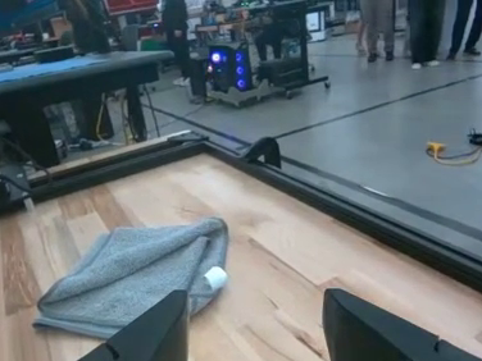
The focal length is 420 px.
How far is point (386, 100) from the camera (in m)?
4.015
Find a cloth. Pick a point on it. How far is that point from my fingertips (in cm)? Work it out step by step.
Where the fingertips would meet: at (256, 303), depth: about 10.9 cm
Cloth: at (142, 263), depth: about 42.2 cm
Forward = object depth - fingertip depth = 42.2 - 10.9 = 31.3 cm
Right of the fingertips: about -8.5 cm
Down from the fingertips: about 1.3 cm
Straight-line distance = sqrt(forward^2 + right^2 + down^2) = sqrt(31.3^2 + (-8.5)^2 + 1.3^2) = 32.5 cm
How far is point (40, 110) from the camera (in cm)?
98.4
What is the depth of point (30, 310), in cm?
40.7
